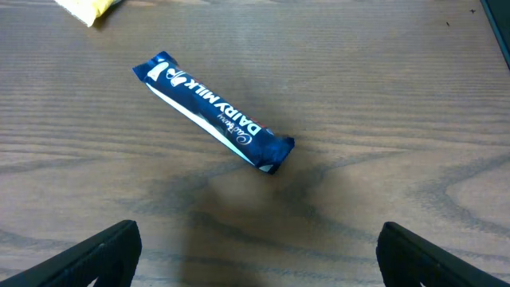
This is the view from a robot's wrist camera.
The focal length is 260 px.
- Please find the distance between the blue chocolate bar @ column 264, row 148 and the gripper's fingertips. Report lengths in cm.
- 10.0 centimetres
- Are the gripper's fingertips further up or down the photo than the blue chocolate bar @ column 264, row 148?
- down
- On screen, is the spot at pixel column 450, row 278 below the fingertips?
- yes
